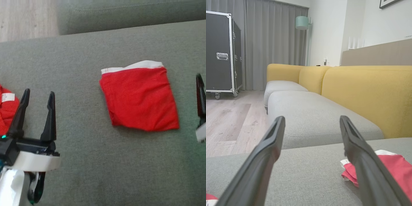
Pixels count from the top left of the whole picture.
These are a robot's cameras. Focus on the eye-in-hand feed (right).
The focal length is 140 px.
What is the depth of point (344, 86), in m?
1.214
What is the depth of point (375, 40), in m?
1.632
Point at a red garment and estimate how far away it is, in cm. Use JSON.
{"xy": [402, 177], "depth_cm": 25.7}
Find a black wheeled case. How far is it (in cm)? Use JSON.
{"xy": [208, 51], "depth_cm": 201.8}
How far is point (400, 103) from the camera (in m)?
0.707
